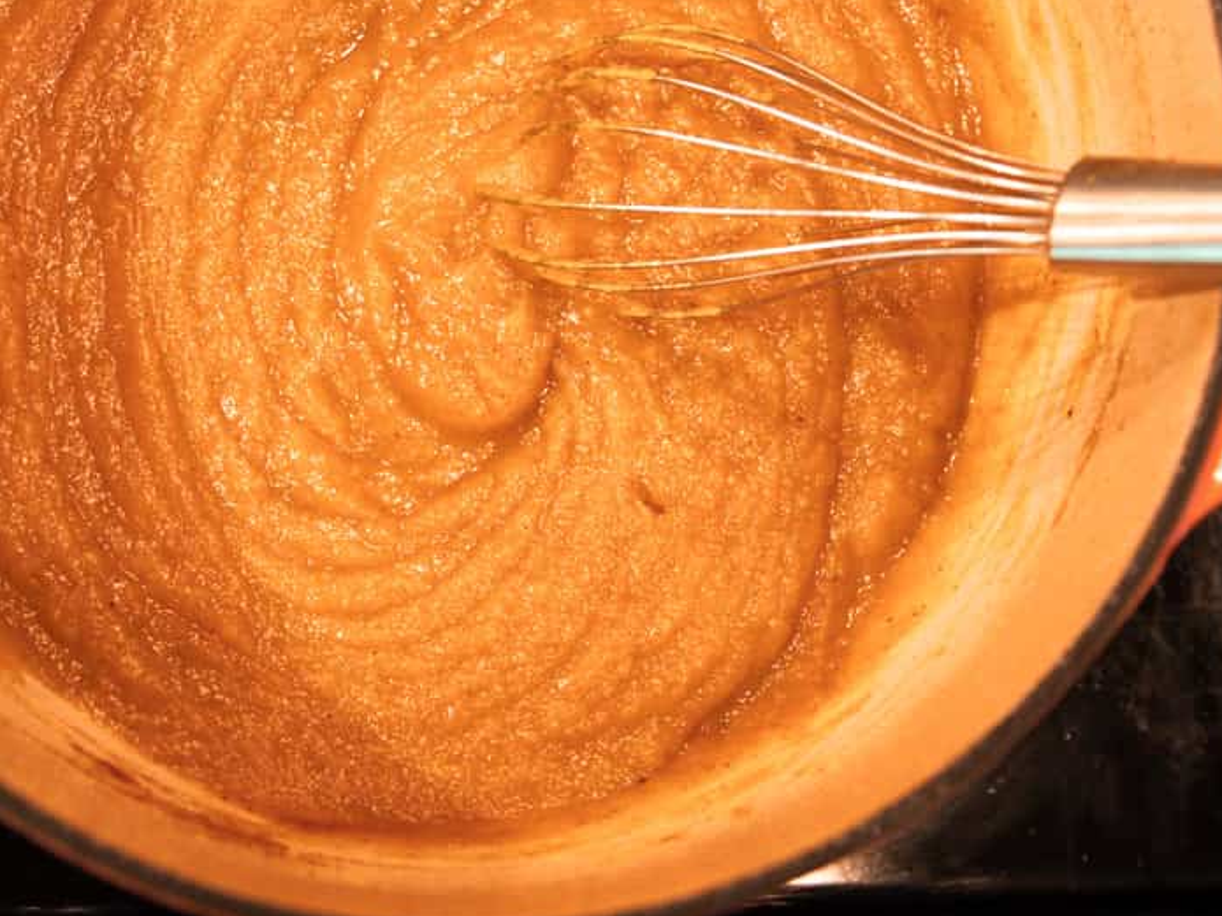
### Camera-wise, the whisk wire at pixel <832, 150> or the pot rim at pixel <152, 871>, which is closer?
the pot rim

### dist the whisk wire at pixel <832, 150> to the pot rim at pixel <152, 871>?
19.6 cm

